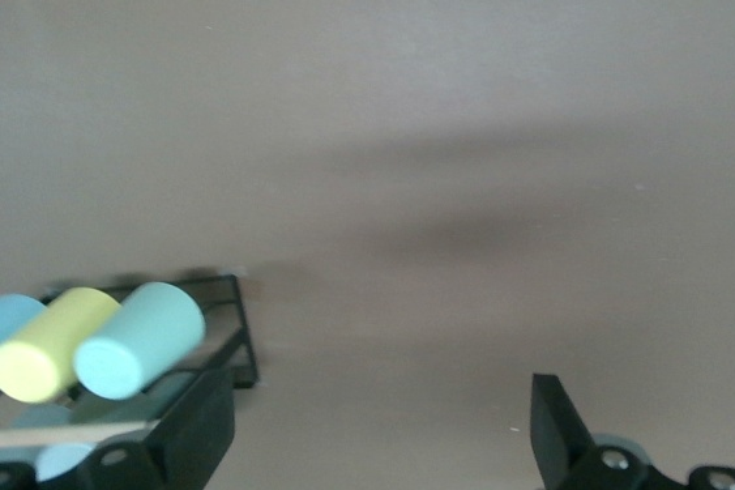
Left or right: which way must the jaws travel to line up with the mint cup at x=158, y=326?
Left.

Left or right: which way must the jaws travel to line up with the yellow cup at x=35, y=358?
Left.

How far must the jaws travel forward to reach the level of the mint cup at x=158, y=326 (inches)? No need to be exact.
~10 in.

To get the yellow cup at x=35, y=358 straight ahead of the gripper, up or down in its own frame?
Down.

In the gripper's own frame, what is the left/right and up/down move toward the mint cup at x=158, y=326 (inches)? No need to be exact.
8 in to the left, 3 in down.

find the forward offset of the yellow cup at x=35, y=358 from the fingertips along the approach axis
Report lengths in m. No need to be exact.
~0.23 m.

